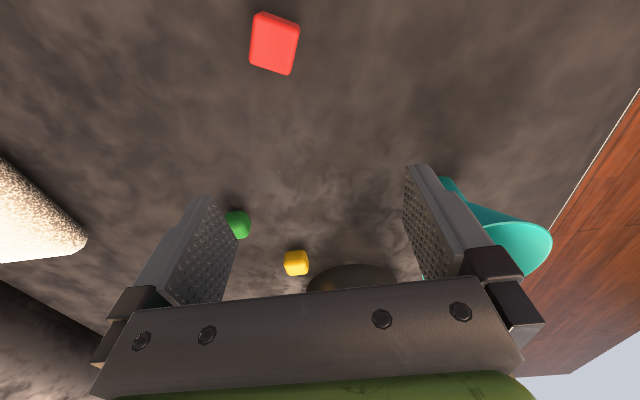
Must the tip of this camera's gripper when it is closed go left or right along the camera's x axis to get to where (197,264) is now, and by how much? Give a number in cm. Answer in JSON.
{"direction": "left", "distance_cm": 4.8}

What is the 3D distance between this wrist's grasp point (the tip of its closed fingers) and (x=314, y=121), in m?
0.156

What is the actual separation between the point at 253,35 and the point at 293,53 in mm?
31

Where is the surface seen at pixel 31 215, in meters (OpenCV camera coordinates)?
(-0.337, 0.018, 0.288)

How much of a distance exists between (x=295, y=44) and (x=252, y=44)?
0.106ft

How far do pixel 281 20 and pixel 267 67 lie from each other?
3.4 cm

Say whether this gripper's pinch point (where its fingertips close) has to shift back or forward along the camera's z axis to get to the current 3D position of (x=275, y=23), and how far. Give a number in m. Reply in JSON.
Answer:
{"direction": "forward", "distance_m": 0.047}

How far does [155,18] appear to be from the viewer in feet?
0.660

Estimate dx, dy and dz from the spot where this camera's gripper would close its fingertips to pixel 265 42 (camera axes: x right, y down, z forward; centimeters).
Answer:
(-3.7, -12.2, 5.4)

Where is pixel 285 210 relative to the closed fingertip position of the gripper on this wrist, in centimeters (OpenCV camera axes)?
(-4.4, 1.0, 21.0)

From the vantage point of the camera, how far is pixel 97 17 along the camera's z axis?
0.656 ft

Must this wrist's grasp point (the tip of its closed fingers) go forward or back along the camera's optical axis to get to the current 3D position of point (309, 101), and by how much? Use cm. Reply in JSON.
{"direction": "forward", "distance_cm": 11.6}

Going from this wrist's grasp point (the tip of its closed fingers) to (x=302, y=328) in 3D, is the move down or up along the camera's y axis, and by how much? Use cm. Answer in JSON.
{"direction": "down", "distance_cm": 2.6}

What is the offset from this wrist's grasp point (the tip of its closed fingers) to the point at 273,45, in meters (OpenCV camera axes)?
(-0.031, -0.121, 0.055)

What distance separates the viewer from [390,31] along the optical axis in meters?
0.210

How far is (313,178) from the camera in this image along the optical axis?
1.009 ft

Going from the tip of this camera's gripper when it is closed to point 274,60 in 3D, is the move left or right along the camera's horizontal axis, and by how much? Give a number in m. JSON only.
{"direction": "left", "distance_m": 0.031}

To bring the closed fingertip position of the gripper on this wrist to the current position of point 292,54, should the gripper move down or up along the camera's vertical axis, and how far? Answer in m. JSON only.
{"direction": "up", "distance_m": 0.117}

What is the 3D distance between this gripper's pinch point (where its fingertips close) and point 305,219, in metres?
0.224

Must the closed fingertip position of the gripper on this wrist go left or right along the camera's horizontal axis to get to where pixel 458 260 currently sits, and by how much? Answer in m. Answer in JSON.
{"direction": "right", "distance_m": 0.047}
